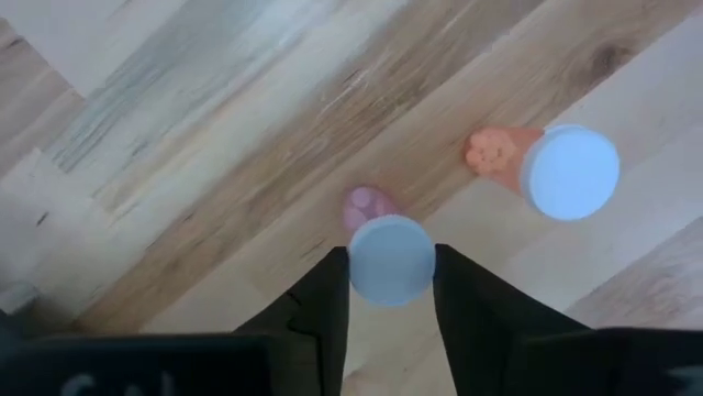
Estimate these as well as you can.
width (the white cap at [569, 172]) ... 0.027 metres
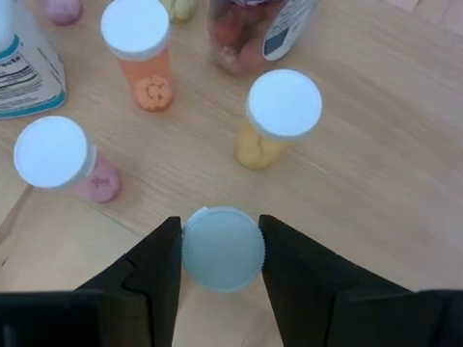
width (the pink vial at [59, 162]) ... 0.022 metres
